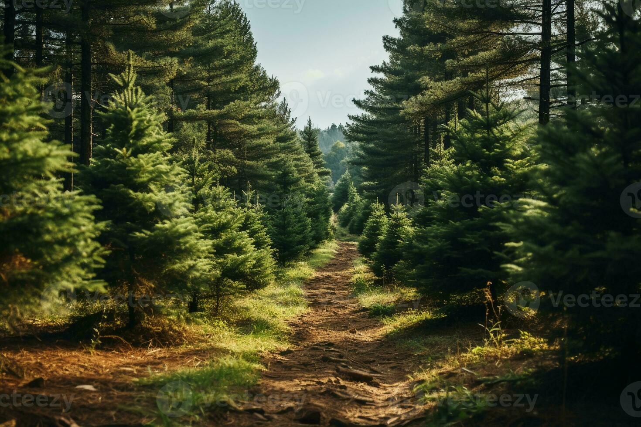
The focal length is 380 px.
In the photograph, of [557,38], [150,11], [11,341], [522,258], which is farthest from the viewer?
[150,11]

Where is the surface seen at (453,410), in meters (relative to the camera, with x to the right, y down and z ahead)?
(1.60, 2.37, 4.64)

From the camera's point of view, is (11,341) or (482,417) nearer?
(482,417)

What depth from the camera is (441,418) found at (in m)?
4.56

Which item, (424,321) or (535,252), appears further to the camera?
(424,321)

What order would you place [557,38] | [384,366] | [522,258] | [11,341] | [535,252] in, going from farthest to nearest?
[557,38], [384,366], [11,341], [522,258], [535,252]

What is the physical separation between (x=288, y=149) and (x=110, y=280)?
27805 millimetres

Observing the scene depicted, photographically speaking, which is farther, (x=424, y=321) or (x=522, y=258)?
(x=424, y=321)

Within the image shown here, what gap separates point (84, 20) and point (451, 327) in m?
13.1

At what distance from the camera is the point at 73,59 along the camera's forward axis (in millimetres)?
14477

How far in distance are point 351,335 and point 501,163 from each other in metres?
5.53

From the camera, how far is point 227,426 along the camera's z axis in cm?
440

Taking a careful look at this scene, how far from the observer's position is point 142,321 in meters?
7.37

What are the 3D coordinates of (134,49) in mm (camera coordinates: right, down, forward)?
(-7541, -6641, 15570)

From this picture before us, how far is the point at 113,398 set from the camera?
4539mm

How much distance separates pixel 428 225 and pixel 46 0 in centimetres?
1321

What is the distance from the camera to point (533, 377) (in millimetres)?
4754

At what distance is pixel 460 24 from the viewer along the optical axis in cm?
1190

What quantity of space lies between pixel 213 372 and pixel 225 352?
57.1 inches

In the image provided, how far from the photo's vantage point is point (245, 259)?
10375mm

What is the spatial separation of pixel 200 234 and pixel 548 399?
5.89 meters

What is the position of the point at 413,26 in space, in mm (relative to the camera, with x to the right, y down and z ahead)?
(4886, -9807, 20203)

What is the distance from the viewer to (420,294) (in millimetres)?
9688
